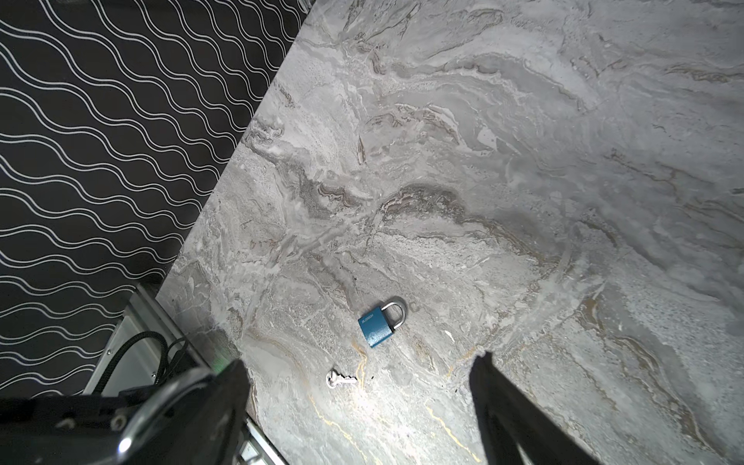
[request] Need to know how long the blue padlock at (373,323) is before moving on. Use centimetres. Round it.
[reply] Looks like 6 centimetres.
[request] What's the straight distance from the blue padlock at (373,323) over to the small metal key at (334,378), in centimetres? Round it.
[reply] ~9 centimetres
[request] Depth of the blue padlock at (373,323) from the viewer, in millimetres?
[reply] That's 333 millimetres.
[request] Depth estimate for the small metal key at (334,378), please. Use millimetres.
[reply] Around 345 millimetres.
